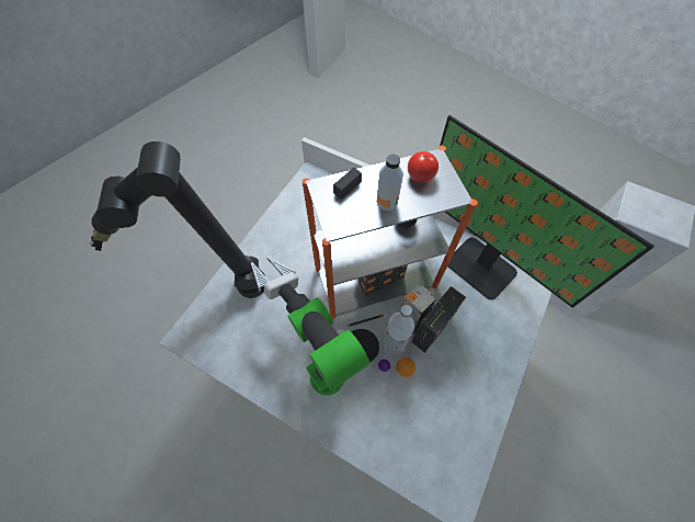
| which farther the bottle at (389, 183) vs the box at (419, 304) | box |
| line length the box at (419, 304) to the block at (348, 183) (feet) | 1.4 |
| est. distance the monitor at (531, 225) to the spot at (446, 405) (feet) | 2.0 |
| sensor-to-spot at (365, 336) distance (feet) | 4.3 |
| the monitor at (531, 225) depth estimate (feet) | 3.7 |
